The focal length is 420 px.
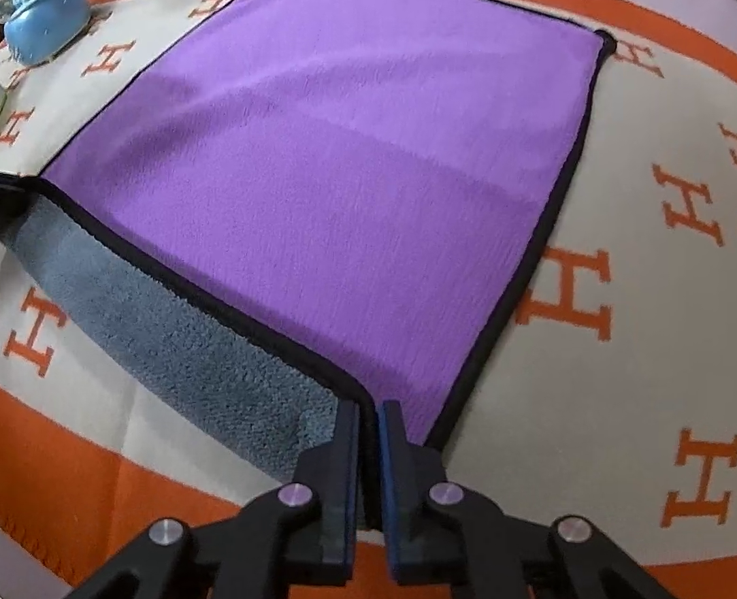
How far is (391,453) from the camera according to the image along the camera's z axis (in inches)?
3.51

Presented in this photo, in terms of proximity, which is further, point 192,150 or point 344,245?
point 192,150

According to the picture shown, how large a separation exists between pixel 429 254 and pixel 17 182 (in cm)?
25.0

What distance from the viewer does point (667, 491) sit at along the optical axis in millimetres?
134

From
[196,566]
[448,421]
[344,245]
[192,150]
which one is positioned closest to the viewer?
[196,566]

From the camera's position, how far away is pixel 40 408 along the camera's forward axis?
0.526 feet

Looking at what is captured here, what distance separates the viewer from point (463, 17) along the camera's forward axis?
0.240m

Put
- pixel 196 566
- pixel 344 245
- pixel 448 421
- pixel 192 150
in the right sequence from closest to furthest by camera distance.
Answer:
pixel 196 566 < pixel 448 421 < pixel 344 245 < pixel 192 150

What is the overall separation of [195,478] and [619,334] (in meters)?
0.192

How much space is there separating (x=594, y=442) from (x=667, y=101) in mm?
245

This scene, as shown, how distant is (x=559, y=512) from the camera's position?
137 millimetres

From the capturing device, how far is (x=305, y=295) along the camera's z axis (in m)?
0.171

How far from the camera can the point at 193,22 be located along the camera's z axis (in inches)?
10.72

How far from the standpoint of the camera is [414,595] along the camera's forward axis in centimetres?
12.9

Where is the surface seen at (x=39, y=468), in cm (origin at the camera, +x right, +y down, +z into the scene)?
(-16.7, 8.5, 14.9)

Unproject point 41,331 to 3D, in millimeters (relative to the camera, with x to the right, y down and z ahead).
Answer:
(-178, 17, 176)

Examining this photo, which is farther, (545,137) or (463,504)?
(545,137)

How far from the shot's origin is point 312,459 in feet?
0.299

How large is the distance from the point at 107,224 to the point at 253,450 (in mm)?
147

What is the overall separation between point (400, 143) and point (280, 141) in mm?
62

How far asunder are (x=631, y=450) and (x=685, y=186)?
16.0cm

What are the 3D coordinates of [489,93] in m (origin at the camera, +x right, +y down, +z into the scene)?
(0.069, -0.117, 0.209)

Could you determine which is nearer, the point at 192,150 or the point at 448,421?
the point at 448,421
